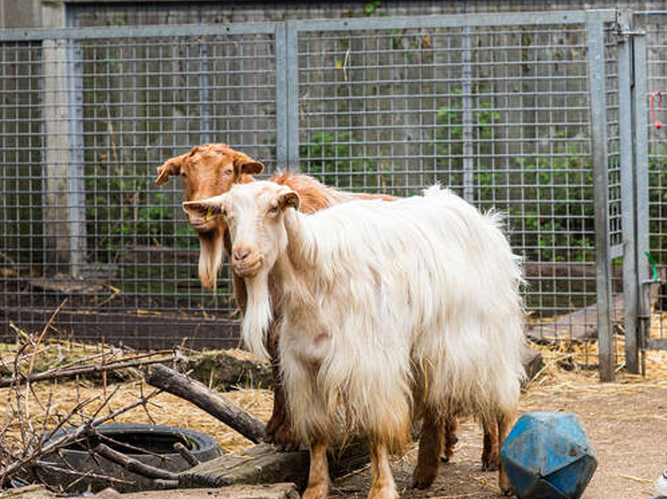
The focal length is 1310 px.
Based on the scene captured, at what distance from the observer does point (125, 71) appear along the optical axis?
10.5 meters

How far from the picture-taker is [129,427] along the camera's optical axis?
19.0 ft

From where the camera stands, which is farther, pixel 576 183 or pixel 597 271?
pixel 576 183

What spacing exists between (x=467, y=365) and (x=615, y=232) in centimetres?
309

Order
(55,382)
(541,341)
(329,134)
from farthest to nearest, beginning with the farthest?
(329,134) → (541,341) → (55,382)

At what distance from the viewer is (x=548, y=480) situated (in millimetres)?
5217

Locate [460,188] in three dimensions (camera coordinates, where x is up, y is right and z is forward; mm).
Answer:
(433, 904, 9309)

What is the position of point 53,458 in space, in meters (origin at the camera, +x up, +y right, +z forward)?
(-0.86, -1.15, 5.41)

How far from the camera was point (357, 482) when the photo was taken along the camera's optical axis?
5.82 m

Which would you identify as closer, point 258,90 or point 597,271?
point 597,271

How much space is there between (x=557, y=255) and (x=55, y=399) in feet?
12.7

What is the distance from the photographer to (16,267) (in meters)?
9.24

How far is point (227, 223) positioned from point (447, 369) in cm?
111

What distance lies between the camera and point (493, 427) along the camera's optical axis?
5768mm

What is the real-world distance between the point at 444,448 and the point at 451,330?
910mm

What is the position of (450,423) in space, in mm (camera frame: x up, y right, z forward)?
(-794, 533, 6022)

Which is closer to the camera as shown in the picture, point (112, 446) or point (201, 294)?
point (112, 446)

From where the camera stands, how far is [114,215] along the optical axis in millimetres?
9841

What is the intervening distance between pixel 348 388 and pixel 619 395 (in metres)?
3.07

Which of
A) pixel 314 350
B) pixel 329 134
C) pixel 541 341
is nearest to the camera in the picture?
pixel 314 350

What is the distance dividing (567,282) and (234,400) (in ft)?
9.89

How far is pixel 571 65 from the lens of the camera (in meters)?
10.1

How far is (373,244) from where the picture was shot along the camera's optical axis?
528cm
